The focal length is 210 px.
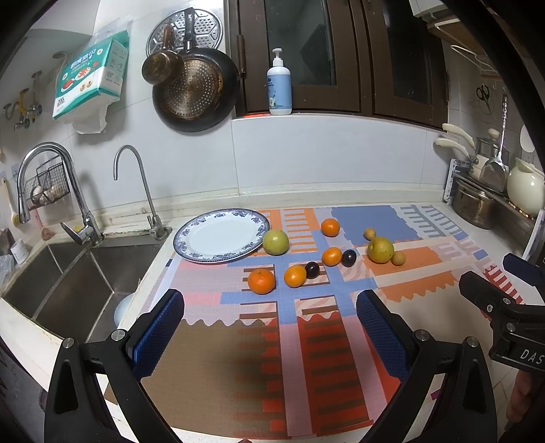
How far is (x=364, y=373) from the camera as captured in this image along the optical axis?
0.18 metres

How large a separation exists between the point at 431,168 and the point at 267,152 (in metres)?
0.55

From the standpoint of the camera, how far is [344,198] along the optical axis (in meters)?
0.56

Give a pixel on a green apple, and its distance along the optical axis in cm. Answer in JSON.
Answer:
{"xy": [276, 242], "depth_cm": 37.6}

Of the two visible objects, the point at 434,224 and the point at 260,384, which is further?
the point at 434,224

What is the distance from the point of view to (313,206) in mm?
566

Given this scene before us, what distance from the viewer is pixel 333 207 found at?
54.9 cm

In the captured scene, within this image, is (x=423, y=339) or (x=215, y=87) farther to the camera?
(x=215, y=87)

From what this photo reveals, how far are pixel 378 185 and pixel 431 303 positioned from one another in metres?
0.41

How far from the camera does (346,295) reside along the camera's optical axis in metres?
0.29

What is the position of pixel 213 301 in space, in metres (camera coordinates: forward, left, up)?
(0.302, 0.087, -0.107)

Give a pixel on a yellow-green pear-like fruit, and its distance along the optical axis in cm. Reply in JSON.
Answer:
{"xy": [380, 250], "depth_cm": 32.7}

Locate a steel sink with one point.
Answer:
(61, 283)

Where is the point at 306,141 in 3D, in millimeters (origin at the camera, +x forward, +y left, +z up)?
(495, -94, 230)

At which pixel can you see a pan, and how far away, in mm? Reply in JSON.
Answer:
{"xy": [196, 90], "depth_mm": 376}

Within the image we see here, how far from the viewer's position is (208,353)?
0.735 feet

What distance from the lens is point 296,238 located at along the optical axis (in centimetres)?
43.9

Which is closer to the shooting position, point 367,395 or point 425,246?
point 367,395

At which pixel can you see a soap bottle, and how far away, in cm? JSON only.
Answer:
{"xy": [279, 83], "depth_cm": 41.8}

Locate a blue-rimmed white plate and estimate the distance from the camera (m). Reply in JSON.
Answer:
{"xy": [191, 245], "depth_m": 0.433}

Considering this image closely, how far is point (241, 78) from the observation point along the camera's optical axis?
1.483 ft

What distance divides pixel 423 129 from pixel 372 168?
0.23m

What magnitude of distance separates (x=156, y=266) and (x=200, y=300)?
149mm
